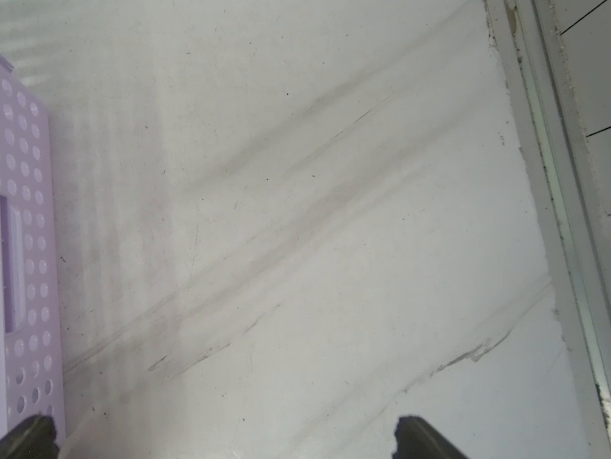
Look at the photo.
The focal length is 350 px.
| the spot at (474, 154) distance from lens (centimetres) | 28 |
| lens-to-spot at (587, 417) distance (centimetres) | 28 |
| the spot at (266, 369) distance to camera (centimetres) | 24 |
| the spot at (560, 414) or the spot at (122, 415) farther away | spot at (560, 414) |
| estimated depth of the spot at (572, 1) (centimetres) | 33 |
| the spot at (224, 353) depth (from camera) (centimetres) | 24 |
